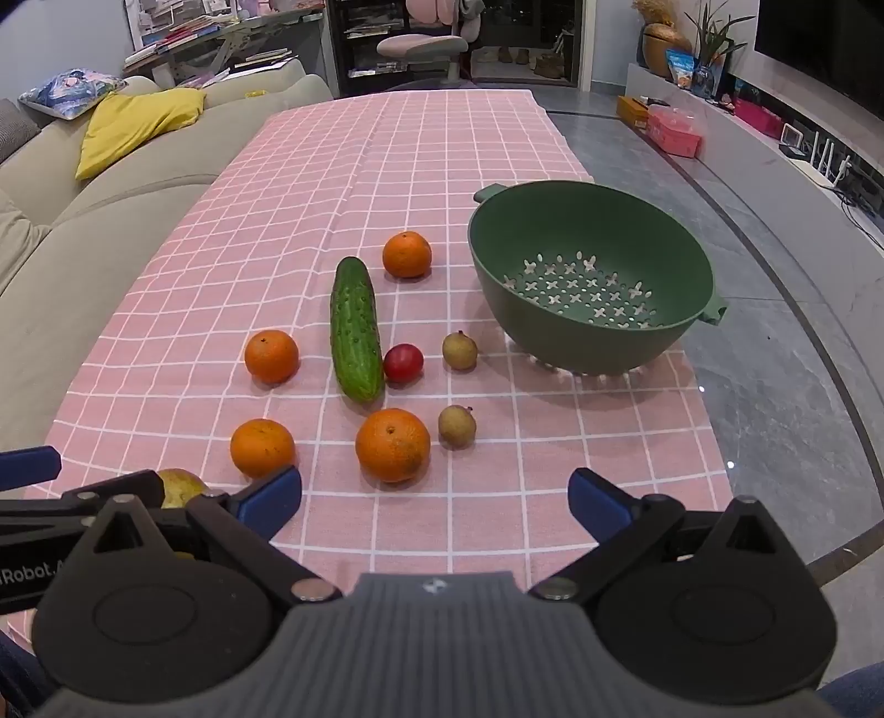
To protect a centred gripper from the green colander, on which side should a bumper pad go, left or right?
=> right
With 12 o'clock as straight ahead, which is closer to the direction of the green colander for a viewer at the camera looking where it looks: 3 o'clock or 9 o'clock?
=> 3 o'clock
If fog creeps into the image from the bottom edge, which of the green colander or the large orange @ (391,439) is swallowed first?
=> the large orange
